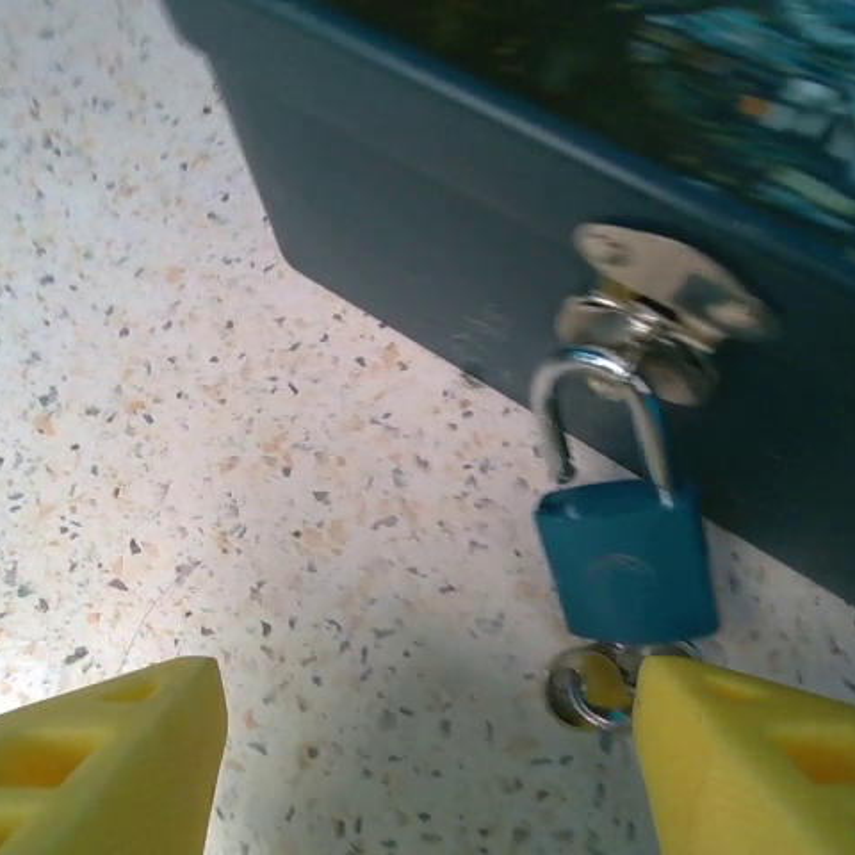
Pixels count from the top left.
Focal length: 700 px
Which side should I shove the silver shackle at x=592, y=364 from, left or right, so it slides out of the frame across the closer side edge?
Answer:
left
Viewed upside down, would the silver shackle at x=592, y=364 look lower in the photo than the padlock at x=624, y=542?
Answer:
yes
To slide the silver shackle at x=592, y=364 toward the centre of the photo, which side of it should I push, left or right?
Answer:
right
